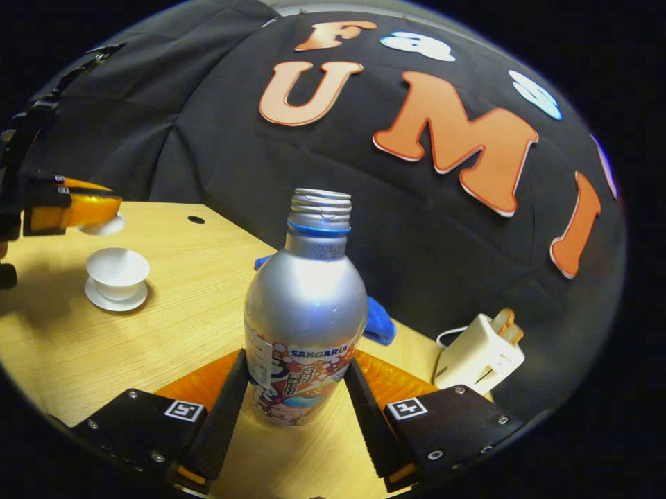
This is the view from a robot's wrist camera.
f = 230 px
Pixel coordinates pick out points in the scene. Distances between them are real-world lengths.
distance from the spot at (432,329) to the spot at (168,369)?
~61.7 centimeters
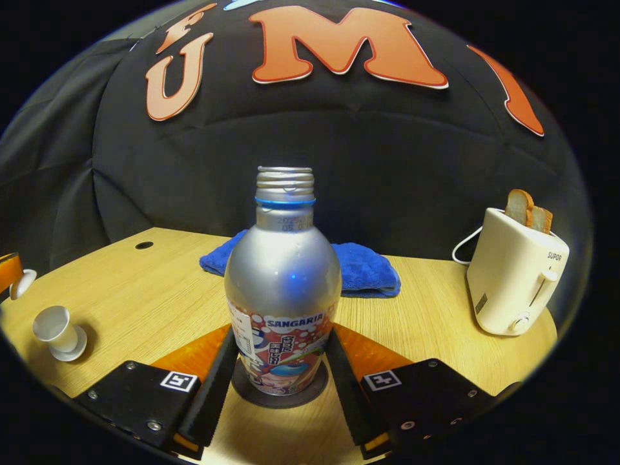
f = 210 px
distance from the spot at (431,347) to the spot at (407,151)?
~33.7 centimeters
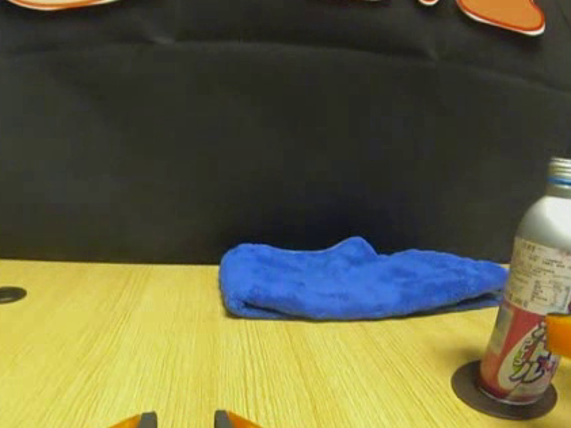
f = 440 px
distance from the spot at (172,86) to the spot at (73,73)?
~12.8 centimeters
